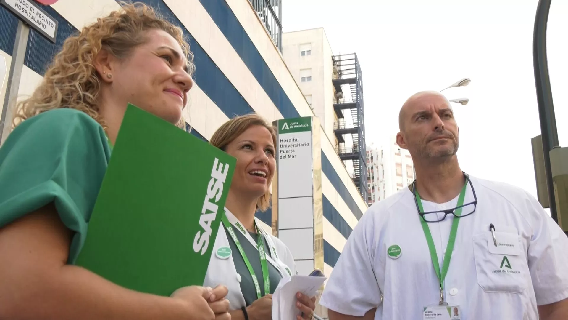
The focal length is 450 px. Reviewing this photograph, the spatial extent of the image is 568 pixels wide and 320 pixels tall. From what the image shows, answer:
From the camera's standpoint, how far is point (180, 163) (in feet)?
3.82

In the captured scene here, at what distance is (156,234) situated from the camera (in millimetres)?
1103

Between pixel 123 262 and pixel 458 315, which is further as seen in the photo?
pixel 458 315

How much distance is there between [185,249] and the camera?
120 cm

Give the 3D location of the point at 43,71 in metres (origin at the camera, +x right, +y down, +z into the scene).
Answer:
(-3.73, -1.37, 6.93)

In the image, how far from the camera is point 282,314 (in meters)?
2.18

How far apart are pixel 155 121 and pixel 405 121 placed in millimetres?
2231

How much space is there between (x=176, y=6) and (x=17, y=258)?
12408 mm

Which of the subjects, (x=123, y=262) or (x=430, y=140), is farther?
(x=430, y=140)

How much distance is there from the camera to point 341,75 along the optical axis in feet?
143

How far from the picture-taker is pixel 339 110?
4247cm

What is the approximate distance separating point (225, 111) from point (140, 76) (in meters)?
13.6

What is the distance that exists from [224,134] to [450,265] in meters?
1.62

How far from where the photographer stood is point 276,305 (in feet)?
7.05

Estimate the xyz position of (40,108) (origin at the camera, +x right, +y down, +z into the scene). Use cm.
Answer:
(-71, -15, 131)

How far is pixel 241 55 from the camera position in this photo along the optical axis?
1678 centimetres

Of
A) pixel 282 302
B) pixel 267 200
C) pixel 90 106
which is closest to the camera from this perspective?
pixel 90 106

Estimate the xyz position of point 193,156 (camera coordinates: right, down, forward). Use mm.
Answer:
(-245, -8, 1211)

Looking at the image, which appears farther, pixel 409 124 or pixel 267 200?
pixel 267 200

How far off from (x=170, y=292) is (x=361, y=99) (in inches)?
1756

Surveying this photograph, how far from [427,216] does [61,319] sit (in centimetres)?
218

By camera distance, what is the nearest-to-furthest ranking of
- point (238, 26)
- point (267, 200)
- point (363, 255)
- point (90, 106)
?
1. point (90, 106)
2. point (363, 255)
3. point (267, 200)
4. point (238, 26)

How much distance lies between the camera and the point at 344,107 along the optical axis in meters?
41.9
